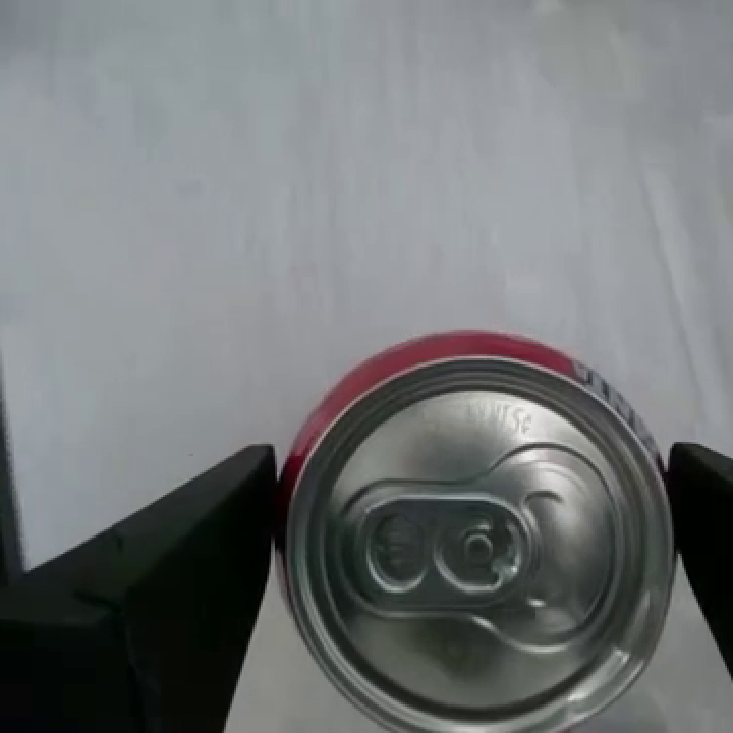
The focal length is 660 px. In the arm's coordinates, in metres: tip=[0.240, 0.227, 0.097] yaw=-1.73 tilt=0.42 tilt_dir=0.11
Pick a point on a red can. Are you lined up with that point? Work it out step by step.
Red can: pixel (479, 534)
Spot straight below the gripper: (482, 478)
Gap right in the image ~ 0.000 m
Gap up in the image ~ -0.005 m
Image right, in the arm's axes = (cos(yaw), sin(yaw)) = (cos(-1.73), sin(-1.73)) = (-0.159, -0.987)
Image up, in the arm's axes = (-sin(yaw), cos(yaw)) = (0.987, -0.159)
Move = gap right * image right + gap up * image up = 0.000 * (-0.159, -0.987) + (-0.005) * (0.987, -0.159) = (-0.005, 0.001) m
Target = tip + move = (0.240, 0.227) + (-0.005, 0.001) = (0.235, 0.228) m
Distance to move = sqrt((-0.005)**2 + 0.001**2) = 0.005 m
Lined up (within 0.02 m)? 0.005 < 0.02, so yes
